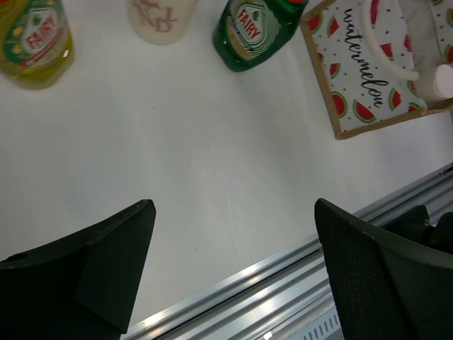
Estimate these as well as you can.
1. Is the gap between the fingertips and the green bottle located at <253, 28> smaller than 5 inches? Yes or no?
No
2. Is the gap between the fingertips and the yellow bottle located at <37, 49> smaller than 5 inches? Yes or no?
No
